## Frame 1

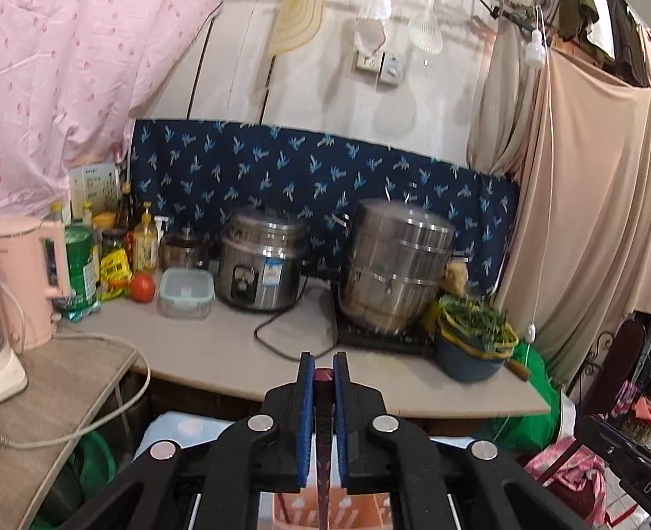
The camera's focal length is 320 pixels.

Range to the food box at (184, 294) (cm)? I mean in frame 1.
74.9
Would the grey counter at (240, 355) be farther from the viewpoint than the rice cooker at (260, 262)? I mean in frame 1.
no
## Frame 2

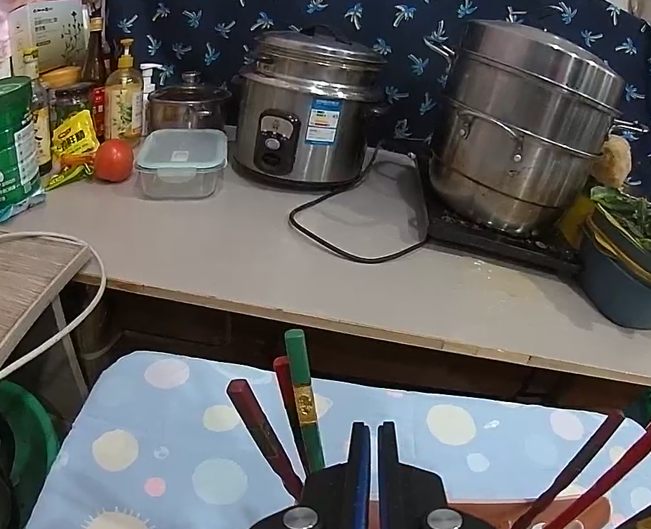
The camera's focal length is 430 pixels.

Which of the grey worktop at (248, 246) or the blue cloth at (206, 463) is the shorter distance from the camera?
blue cloth
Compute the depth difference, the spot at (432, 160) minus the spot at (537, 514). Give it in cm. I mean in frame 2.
52.0
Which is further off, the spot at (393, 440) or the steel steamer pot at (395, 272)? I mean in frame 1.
steel steamer pot at (395, 272)
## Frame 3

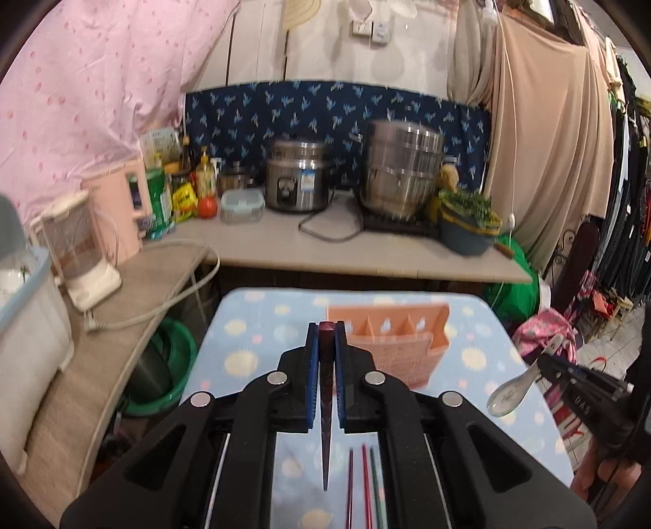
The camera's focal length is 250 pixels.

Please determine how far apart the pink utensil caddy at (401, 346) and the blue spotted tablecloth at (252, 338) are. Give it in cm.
28.8
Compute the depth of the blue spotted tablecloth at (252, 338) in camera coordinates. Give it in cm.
45.7
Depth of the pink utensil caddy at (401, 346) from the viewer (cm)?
30.2
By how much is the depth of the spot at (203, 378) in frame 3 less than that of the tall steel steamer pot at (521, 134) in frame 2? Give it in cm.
18.6
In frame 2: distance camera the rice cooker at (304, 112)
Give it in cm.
65.9
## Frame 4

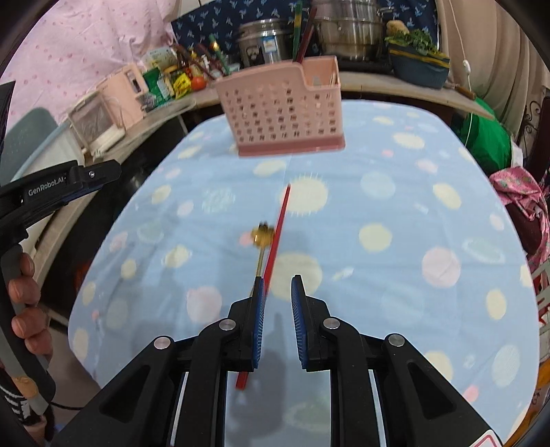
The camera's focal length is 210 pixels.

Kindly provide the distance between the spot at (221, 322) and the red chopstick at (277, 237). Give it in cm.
15.9
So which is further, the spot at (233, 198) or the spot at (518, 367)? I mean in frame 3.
spot at (233, 198)
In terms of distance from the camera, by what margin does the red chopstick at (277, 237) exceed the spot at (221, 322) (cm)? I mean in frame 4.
15.5
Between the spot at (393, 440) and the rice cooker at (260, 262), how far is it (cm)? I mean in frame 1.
77.0
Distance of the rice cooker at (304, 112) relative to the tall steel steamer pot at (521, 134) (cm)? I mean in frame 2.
33.1
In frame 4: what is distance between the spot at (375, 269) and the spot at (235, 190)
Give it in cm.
21.5
